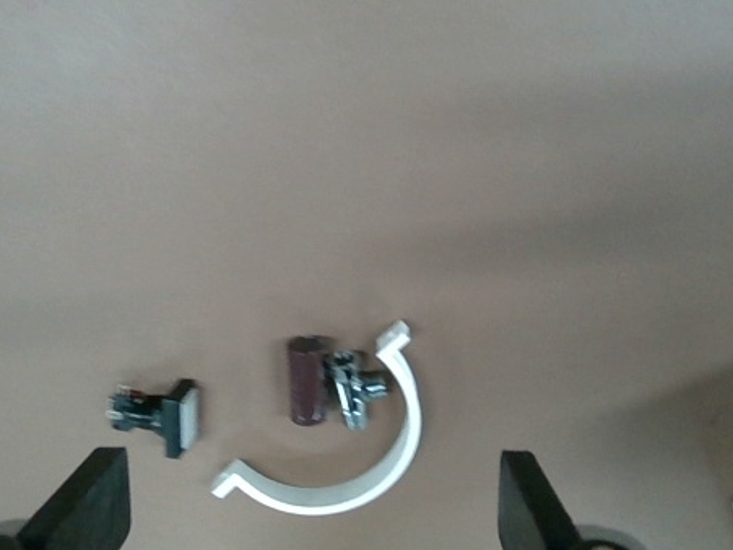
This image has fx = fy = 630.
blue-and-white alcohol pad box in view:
No
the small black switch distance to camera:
0.46 metres
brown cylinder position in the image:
(304, 381)
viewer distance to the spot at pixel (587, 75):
0.43 metres
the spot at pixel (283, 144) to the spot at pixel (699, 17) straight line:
0.29 metres
